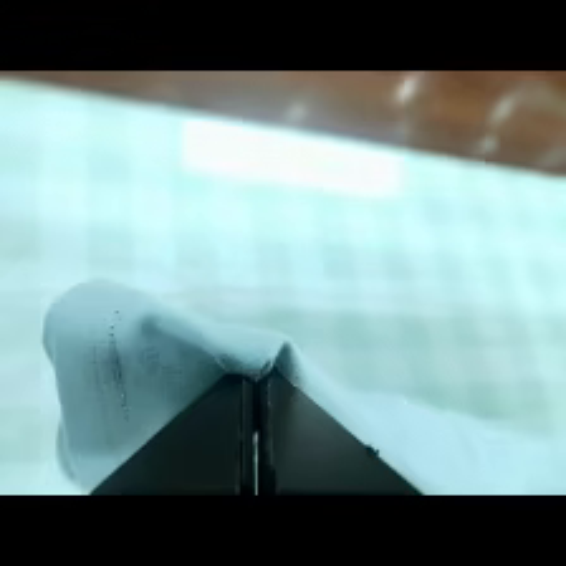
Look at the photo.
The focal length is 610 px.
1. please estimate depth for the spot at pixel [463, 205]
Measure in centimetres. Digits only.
72.3
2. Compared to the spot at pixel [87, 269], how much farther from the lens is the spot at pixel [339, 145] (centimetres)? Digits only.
18.0
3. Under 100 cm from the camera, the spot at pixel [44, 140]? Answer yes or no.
yes
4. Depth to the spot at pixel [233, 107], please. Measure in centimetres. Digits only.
61.5
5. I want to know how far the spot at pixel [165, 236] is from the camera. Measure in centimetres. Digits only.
52.8
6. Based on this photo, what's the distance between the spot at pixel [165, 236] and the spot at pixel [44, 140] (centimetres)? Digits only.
12.8
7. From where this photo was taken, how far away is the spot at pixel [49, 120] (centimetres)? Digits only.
51.7
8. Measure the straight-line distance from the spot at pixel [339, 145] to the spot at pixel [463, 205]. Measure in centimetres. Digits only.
17.5
